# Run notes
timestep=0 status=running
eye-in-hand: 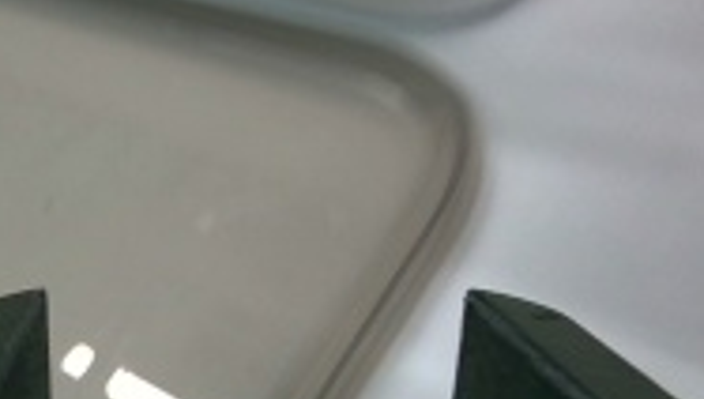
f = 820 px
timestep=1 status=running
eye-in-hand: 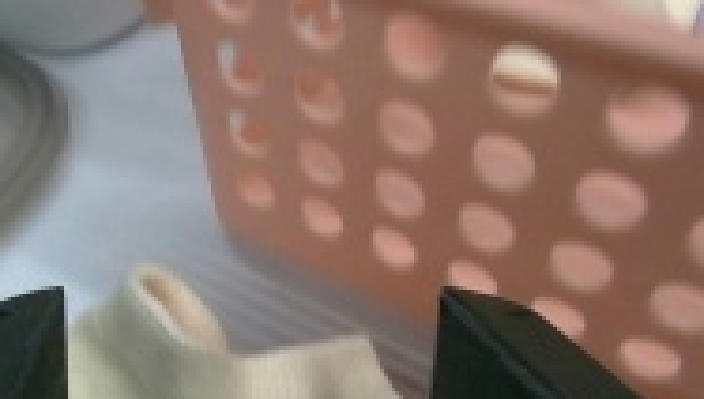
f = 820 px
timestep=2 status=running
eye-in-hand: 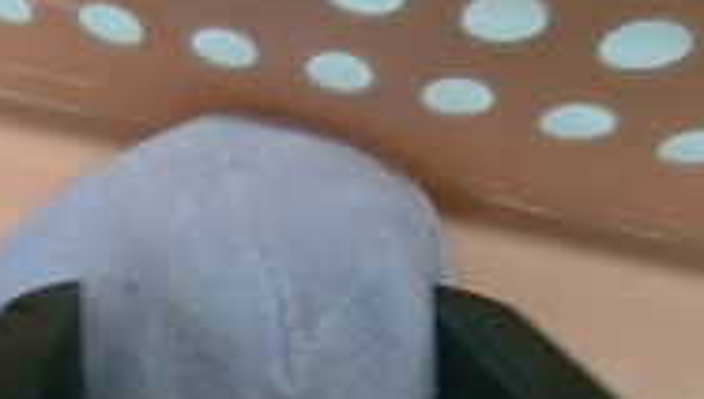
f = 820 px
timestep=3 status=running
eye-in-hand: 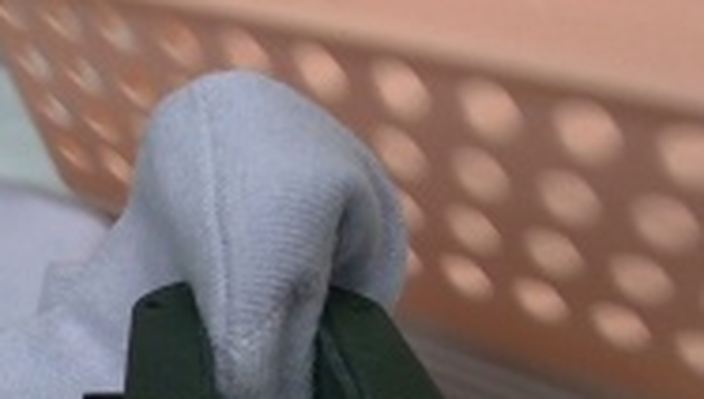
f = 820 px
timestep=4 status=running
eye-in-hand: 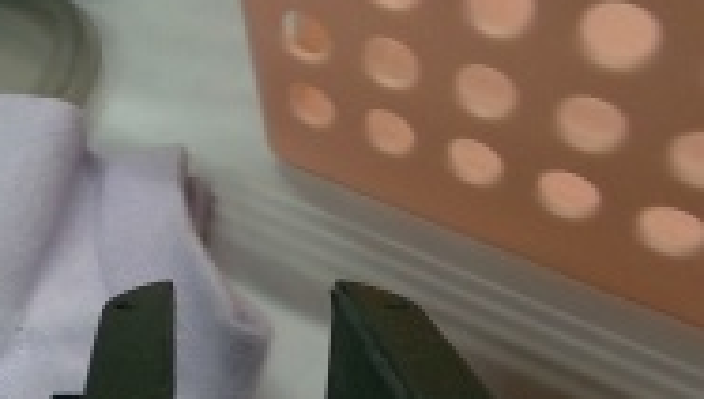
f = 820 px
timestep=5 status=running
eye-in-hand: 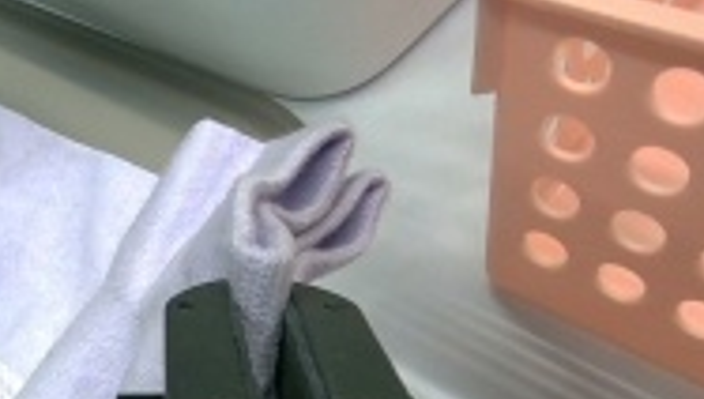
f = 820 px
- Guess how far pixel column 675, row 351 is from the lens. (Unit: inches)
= 6.7
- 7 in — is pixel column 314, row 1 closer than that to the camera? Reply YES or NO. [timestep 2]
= YES
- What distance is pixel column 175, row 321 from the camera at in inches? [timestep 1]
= 6.1
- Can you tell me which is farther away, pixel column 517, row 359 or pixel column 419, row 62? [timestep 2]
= pixel column 419, row 62
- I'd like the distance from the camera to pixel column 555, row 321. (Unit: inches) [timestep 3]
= 6.8
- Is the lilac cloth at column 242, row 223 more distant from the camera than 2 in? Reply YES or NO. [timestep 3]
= YES
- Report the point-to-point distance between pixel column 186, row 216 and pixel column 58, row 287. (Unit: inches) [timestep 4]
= 1.0
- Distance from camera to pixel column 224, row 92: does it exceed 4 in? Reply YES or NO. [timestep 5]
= YES
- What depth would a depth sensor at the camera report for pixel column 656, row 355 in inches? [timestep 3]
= 6.6
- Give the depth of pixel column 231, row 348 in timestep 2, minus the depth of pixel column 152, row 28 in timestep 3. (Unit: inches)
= -3.1
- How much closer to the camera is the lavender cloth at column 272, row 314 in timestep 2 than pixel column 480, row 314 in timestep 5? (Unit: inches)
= 4.2
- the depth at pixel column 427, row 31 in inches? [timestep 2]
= 3.9
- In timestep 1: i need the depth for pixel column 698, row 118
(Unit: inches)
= 4.1
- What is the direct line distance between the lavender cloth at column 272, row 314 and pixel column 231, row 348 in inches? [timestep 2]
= 0.2
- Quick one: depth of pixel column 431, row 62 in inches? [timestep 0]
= 7.5
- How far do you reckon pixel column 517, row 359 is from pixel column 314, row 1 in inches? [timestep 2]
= 1.8
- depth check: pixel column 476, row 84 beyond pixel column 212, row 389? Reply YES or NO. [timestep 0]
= YES
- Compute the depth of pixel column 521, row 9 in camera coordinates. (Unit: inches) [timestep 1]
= 4.1
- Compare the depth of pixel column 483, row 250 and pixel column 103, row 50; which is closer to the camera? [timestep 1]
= pixel column 483, row 250
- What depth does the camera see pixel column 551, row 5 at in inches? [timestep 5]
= 5.1
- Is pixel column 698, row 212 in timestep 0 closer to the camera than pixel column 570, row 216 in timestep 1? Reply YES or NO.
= NO
